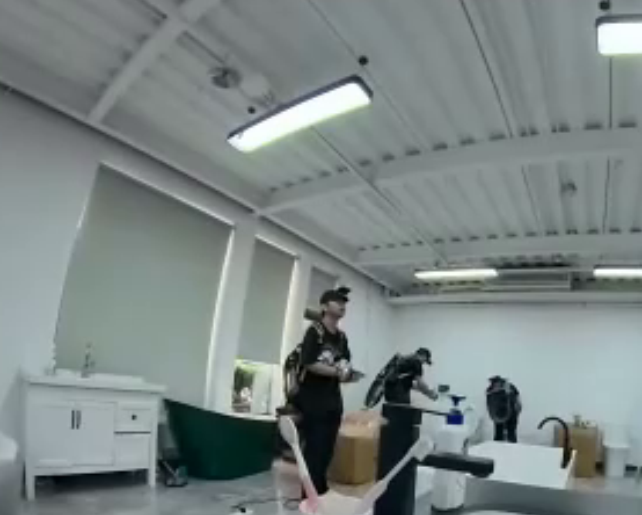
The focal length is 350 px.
Question: what is distance of the spot at pixel (321, 73) to the camera
Answer in m. Reply in plain English.
Answer: Looks like 2.43 meters.

Question: Along the viewing direction, how far away is the spot at pixel (283, 467), in m? Reply in plain English.
Answer: The depth is 3.37 meters.

Question: the depth at the spot at pixel (198, 126), in m? Reply in plain English.
Answer: I'd say 3.19 meters.

